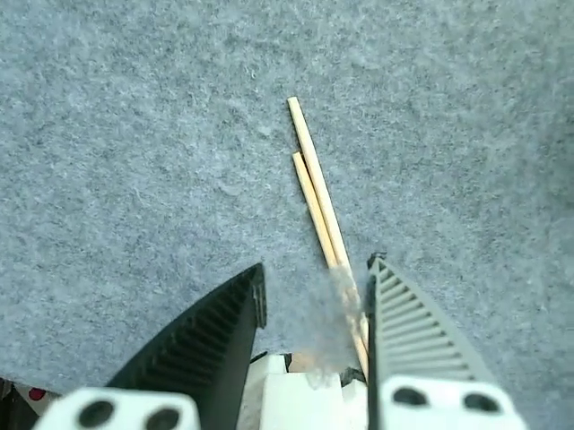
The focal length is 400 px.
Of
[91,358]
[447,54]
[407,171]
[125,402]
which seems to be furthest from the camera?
[91,358]

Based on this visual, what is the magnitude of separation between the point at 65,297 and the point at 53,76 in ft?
0.394

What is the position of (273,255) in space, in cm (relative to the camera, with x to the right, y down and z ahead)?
(-0.7, 2.2, 21.4)

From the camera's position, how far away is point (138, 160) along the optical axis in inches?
7.72

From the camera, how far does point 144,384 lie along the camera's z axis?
0.081 metres

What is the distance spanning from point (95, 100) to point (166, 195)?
53 millimetres

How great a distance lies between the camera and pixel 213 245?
0.212 meters

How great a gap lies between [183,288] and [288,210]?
7.5cm

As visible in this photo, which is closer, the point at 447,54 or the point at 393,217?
the point at 447,54

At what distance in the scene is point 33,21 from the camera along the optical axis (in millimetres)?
173

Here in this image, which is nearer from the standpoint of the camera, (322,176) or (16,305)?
(322,176)

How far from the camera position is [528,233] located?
0.673 ft

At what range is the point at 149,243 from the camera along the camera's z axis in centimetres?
21.3

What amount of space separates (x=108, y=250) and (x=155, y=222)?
1.27 inches

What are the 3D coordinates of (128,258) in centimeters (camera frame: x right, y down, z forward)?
(-8.5, 2.3, 21.8)

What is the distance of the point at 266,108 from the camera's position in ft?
0.604

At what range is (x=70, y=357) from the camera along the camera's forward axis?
0.807 ft

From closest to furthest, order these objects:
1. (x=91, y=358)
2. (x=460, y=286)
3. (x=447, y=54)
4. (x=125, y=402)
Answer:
(x=125, y=402) → (x=447, y=54) → (x=460, y=286) → (x=91, y=358)

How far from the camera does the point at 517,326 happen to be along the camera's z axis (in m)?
0.227

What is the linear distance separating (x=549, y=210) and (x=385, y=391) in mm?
170

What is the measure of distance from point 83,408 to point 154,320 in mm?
168

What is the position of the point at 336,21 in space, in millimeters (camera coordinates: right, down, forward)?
(21, -80, 169)
